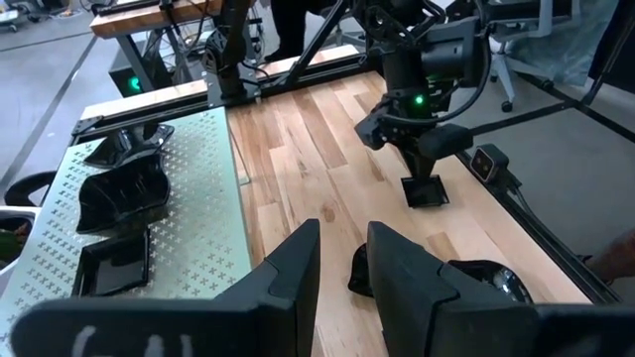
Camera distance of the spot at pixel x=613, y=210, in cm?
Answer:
About 134.3 cm
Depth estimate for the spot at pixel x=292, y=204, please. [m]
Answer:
About 0.535 m
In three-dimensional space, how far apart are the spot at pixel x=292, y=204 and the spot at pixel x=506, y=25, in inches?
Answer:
About 71.0 in
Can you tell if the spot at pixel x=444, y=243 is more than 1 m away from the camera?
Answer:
No
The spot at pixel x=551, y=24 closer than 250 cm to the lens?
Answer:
Yes
